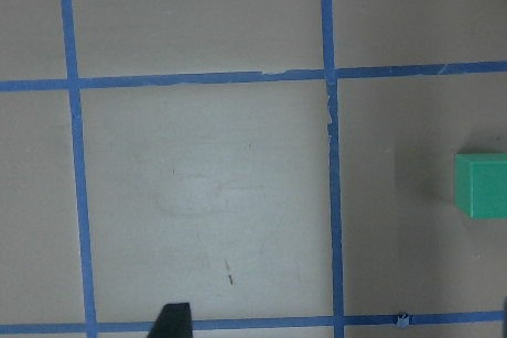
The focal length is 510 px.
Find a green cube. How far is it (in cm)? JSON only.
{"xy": [491, 181], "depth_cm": 42.8}
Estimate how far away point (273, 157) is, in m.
0.479
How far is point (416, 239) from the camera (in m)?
0.484
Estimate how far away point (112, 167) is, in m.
0.482
